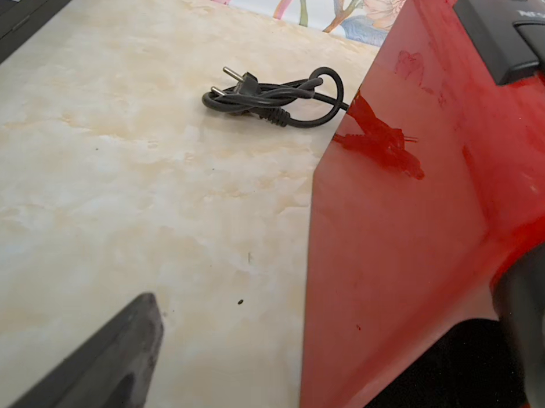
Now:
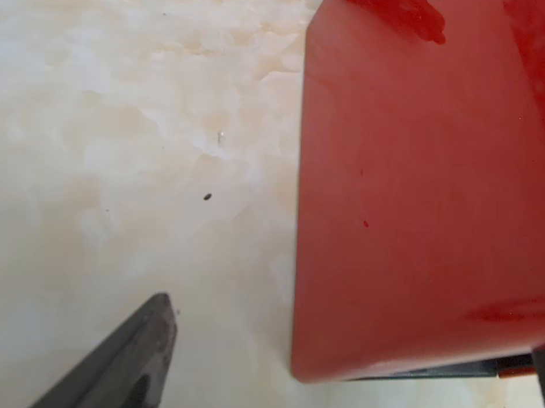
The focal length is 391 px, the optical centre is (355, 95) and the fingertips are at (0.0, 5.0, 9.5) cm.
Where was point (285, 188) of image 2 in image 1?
[296, 296]
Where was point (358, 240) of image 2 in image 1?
[353, 339]
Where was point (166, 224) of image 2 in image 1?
[212, 321]
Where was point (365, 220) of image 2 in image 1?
[358, 324]
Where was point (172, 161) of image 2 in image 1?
[216, 275]
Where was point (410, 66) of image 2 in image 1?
[396, 197]
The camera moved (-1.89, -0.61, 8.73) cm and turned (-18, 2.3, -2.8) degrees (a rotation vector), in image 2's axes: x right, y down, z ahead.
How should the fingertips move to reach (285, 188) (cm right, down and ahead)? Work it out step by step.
Match in image 1: (296, 296)
Lens distortion: small, but non-square pixels can throw off triangulation
Depth by eye ≈ 18.6 cm
Right of the camera ≈ -3.3 cm
Down from the camera ≈ 4.2 cm
Offset = (right, down, depth) − fingertips = (-3.3, 4.2, 18.6) − (0.0, 5.0, 9.5) = (-3.3, -0.8, 9.1) cm
Is that point where the fingertips would close? no
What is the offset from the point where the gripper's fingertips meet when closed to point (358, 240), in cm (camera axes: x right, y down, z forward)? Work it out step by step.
Match in image 1: (353, 339)
Lens distortion: small, but non-square pixels can throw off triangulation
Depth by eye ≈ 12.9 cm
Right of the camera ≈ 0.1 cm
Down from the camera ≈ 4.5 cm
Offset = (right, down, depth) − fingertips = (0.1, 4.5, 12.9) − (0.0, 5.0, 9.5) = (0.1, -0.5, 3.4) cm
Is that point where the fingertips would close? no
